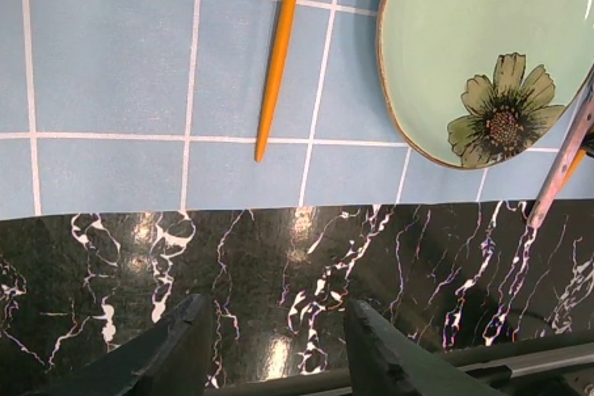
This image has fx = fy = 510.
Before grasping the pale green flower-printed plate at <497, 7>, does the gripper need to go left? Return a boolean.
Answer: false
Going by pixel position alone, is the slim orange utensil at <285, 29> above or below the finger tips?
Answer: above
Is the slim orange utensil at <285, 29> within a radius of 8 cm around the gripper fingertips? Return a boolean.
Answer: false
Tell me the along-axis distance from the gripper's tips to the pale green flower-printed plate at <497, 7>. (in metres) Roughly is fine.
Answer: 0.26
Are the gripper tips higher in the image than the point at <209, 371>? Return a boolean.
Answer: true
